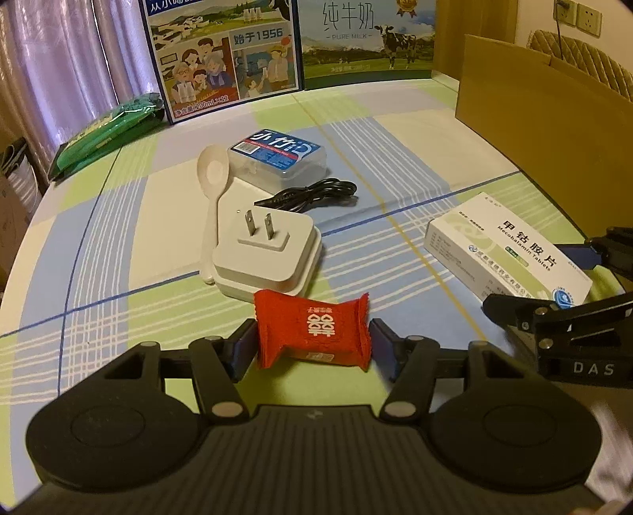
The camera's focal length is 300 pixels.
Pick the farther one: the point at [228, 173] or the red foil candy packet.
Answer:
The point at [228, 173], by depth.
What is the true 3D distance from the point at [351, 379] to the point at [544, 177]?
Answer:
About 0.284 m.
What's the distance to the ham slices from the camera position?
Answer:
No ham slices in view, so I can't say.
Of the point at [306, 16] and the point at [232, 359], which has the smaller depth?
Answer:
The point at [232, 359] is in front.
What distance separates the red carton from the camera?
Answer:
I can't spot any red carton.
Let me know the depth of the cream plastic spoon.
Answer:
The depth is 0.259 m.
